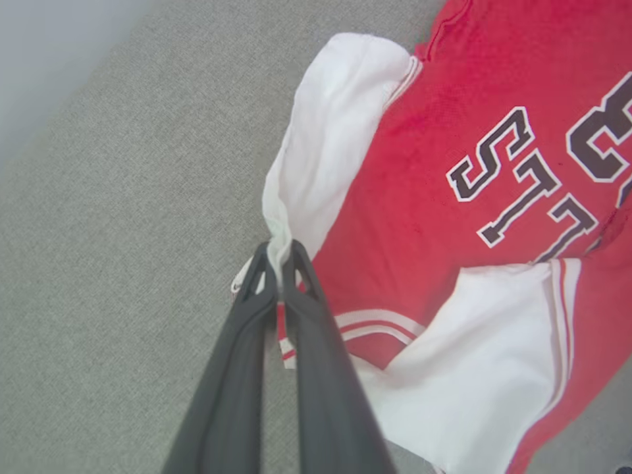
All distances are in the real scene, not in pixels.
distance pixel [20, 289] and pixel [261, 64]
272 mm
What's the depth of pixel [19, 132] in this frame?
395 mm
From where this photo was taken, how far away is pixel [261, 64]?
250 mm
